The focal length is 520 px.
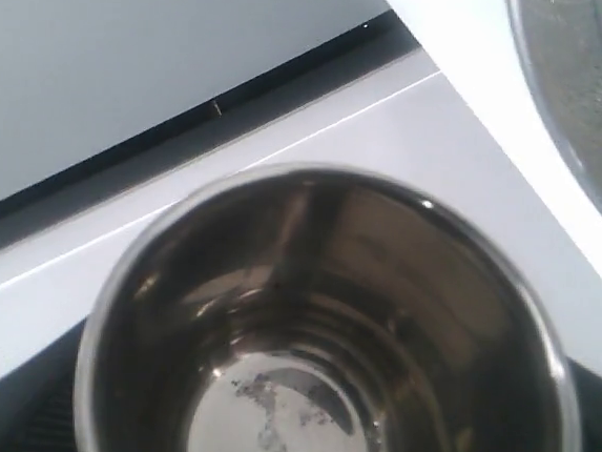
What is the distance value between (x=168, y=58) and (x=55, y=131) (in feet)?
0.650

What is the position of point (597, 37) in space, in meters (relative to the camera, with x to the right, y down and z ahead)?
(0.121, -0.077, 0.212)

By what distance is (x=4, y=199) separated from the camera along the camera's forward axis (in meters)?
0.820

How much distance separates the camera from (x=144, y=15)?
2.107 ft

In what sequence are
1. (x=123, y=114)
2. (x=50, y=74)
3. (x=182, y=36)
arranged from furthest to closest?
(x=123, y=114) → (x=182, y=36) → (x=50, y=74)

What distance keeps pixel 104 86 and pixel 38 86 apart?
8.5 cm

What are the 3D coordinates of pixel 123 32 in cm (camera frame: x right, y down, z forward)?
(-22.7, -24.8, 64.7)

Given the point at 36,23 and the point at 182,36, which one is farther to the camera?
the point at 182,36

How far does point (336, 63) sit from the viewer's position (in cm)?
94.4

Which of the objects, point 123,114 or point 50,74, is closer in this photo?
point 50,74

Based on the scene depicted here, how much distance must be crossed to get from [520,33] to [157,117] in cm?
70.0

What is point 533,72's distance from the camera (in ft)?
0.699

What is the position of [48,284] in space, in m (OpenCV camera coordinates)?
(-0.399, 0.092, 0.821)

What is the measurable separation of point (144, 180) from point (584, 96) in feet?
2.510

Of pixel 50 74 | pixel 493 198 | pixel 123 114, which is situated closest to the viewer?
pixel 50 74

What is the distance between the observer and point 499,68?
1.134 ft

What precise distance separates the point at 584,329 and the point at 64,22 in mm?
808

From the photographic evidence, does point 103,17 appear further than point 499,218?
No

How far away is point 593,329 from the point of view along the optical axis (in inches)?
30.39

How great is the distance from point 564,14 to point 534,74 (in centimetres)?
2.5

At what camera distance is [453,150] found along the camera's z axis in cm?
89.8

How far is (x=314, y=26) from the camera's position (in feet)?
2.685

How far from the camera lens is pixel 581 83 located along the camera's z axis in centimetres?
21.7
